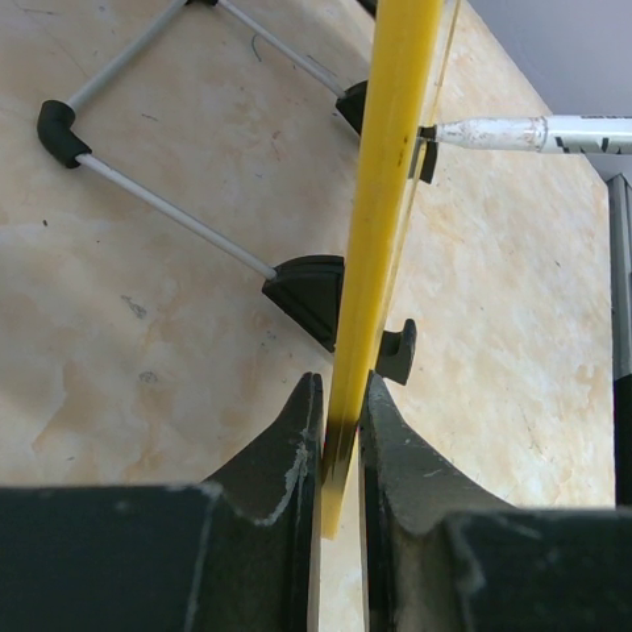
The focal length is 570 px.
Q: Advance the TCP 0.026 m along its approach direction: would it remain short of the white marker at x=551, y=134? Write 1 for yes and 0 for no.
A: 1
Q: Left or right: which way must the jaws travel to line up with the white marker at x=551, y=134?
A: right
